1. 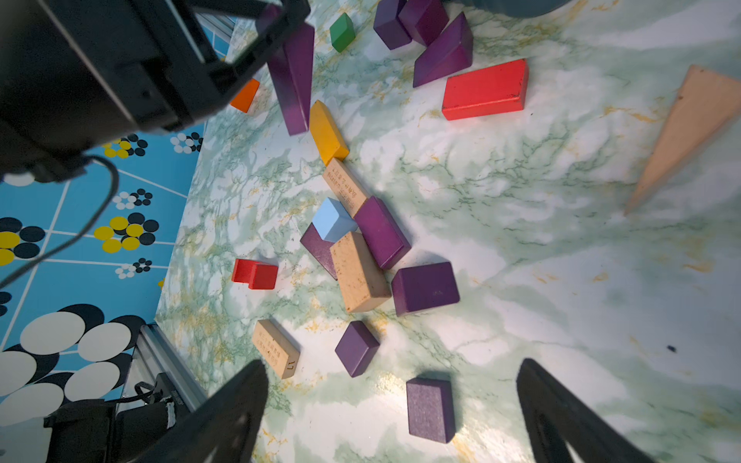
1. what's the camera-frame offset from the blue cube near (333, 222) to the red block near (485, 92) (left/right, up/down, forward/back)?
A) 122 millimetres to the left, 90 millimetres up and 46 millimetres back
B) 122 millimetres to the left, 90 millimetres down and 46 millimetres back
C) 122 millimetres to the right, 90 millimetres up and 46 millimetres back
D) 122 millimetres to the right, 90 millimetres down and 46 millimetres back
C) 122 millimetres to the right, 90 millimetres up and 46 millimetres back
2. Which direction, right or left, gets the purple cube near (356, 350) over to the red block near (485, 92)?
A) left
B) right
B) right
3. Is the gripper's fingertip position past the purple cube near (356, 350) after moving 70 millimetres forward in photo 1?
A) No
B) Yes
A) No
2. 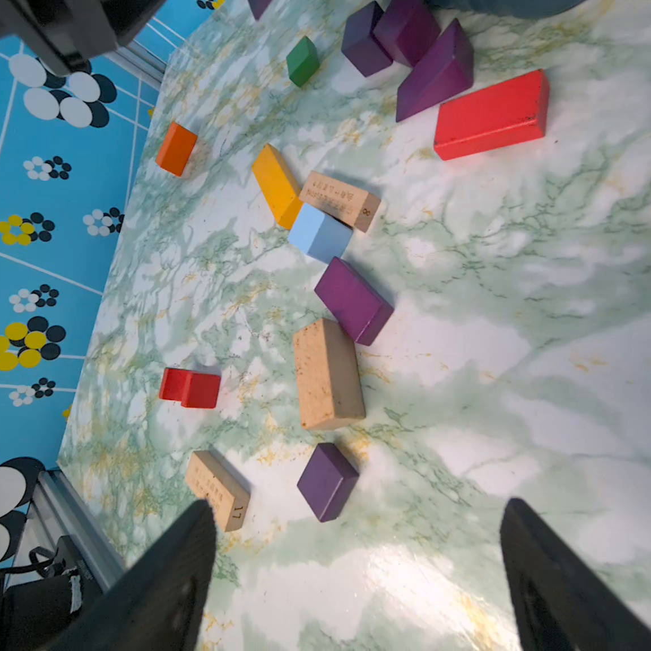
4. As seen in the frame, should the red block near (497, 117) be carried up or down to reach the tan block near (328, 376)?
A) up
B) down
B) down
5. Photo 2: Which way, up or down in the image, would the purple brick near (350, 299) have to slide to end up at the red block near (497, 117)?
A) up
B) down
A) up
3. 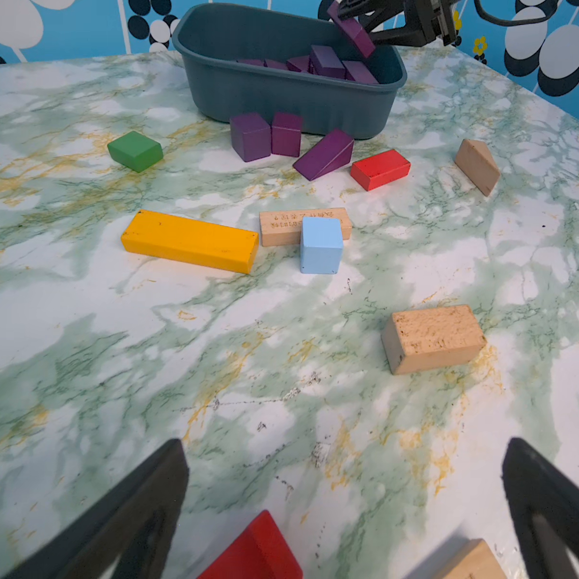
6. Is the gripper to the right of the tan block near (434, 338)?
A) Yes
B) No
B) No
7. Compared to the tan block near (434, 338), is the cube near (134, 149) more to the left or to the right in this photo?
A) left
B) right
A) left
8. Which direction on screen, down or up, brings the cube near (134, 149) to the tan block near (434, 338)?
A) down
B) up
A) down
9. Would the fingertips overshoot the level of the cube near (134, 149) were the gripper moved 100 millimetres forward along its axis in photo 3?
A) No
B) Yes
A) No
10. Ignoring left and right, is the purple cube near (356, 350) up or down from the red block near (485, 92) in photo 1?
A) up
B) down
B) down
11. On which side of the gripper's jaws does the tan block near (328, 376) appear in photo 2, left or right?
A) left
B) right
A) left
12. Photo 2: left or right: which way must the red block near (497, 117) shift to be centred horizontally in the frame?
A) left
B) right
A) left
